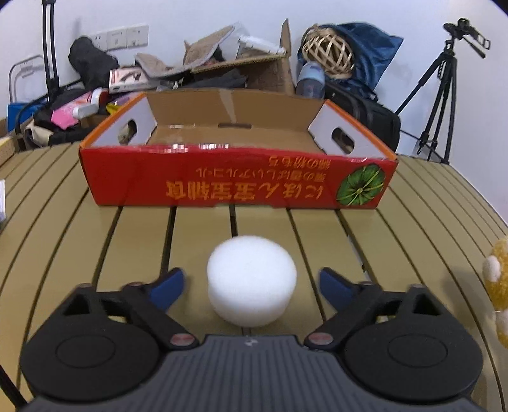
how far apart the open red cardboard box at (235, 180) and the black case at (364, 117)
Use a full sentence. Answer: Measured point to point, the open red cardboard box at (235, 180) and the black case at (364, 117) are 34.2 cm apart.
To pick up the white foam puck at (252, 280), how wide is it across? Use a full sentence. Answer: The white foam puck at (252, 280) is approximately 5.8 cm in width.
For my depth test, please say which of the open red cardboard box at (235, 180) and the woven ball at (327, 51) is the farther object. Use a full sentence. Answer: Of the open red cardboard box at (235, 180) and the woven ball at (327, 51), the more distant from the viewpoint is the woven ball.
Which of these is closer to the viewer: the white foam puck at (252, 280) or the slatted table at (412, 240)? Use a full sentence. Answer: Of the white foam puck at (252, 280) and the slatted table at (412, 240), nearest the camera position is the white foam puck.
What is the distance between the camera and the black case at (364, 117)? Tell me briefly. Answer: The depth of the black case at (364, 117) is 40.5 cm.
